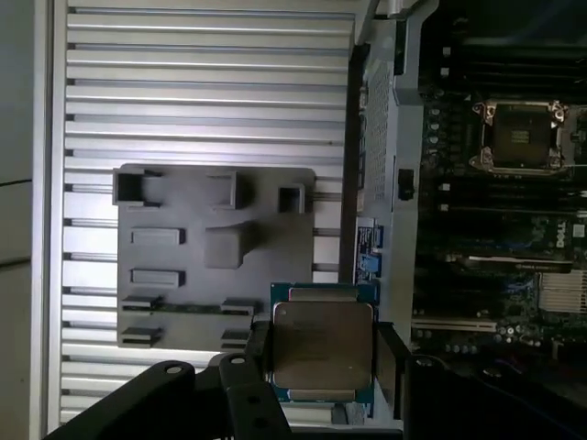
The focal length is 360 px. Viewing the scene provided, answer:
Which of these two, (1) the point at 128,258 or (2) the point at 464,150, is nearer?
(2) the point at 464,150

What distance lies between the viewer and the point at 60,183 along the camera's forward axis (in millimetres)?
412

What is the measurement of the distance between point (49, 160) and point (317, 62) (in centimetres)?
32.7

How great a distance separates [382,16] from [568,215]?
282mm

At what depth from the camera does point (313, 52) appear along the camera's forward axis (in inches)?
15.61

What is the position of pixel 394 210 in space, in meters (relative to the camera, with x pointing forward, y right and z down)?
(0.231, 0.064, -0.009)

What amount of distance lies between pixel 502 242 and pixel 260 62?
0.323 meters

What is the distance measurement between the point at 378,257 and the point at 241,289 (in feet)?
0.638

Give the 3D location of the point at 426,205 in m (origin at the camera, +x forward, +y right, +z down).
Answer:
(0.378, 0.138, -0.020)

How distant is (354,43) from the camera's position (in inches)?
13.34

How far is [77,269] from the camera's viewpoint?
41.6 centimetres

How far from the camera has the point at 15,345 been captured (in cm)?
130.7

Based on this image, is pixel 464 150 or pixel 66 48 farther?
pixel 66 48

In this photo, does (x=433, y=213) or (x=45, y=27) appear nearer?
(x=433, y=213)

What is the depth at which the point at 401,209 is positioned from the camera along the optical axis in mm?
231

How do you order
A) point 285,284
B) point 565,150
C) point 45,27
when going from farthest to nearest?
1. point 45,27
2. point 565,150
3. point 285,284

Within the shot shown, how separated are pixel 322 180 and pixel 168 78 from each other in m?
0.207

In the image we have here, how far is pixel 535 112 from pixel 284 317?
36.8cm

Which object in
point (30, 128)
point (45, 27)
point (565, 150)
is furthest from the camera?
point (30, 128)

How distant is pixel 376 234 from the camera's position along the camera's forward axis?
26.3cm

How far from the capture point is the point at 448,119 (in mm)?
374

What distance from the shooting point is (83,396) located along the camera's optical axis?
42.2 centimetres

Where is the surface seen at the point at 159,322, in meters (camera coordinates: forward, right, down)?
(0.408, -0.153, 0.110)
